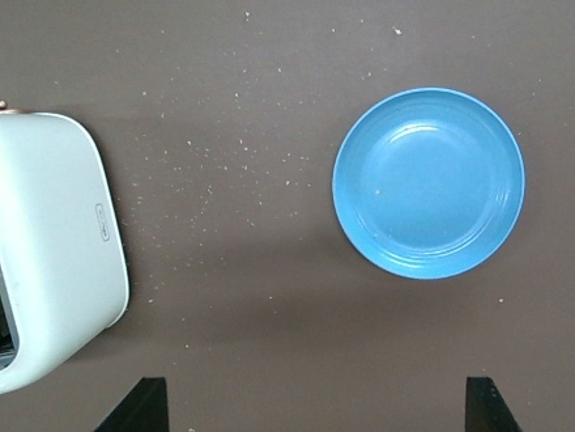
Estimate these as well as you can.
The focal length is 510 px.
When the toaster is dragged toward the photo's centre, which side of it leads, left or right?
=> Right
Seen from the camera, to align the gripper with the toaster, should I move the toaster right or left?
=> Right
